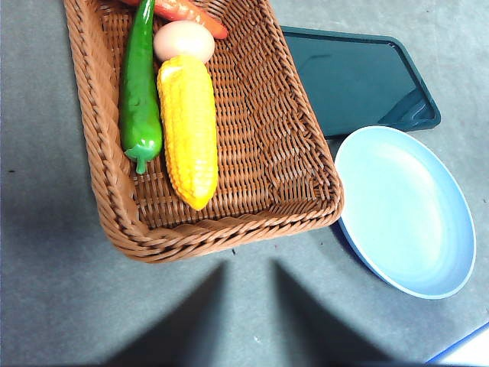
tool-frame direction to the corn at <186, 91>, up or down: Up
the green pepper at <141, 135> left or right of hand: Left
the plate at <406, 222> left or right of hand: Right
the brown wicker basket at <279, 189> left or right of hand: Right
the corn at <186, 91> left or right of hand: Left
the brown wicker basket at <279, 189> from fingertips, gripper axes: 27 mm right, 52 mm down, 209 mm forward
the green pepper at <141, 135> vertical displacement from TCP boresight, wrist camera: 12 mm up
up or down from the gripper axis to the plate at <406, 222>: Down
